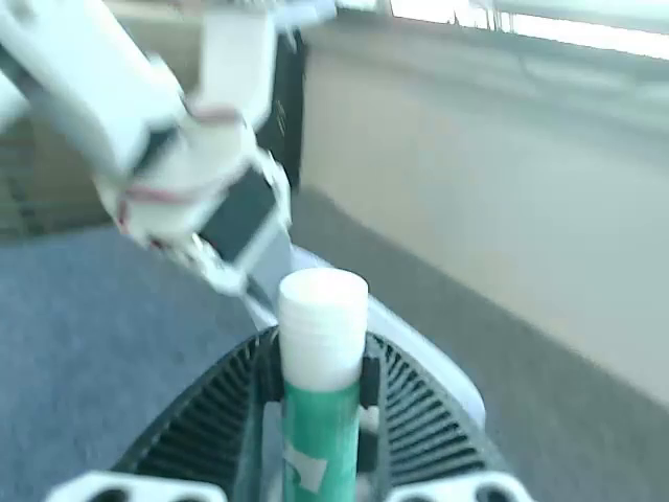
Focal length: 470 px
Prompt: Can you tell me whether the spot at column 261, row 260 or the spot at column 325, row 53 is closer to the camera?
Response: Of the two, the spot at column 261, row 260 and the spot at column 325, row 53, the one nearest the camera is the spot at column 261, row 260.

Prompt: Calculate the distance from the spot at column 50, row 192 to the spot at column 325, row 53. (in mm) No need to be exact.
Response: From the spot at column 50, row 192 to the spot at column 325, row 53 it is 460 millimeters.

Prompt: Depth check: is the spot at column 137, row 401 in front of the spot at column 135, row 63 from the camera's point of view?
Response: no

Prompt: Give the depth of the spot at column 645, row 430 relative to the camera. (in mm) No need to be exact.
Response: Measured from the camera, the spot at column 645, row 430 is 427 millimeters away.

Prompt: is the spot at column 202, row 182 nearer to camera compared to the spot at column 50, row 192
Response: yes

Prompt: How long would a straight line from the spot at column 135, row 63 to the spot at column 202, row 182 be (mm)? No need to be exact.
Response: Measured point to point, the spot at column 135, row 63 and the spot at column 202, row 182 are 39 millimeters apart.

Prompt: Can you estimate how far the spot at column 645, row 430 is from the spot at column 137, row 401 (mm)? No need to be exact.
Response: Taking depth into account, the spot at column 137, row 401 and the spot at column 645, row 430 are 445 millimeters apart.

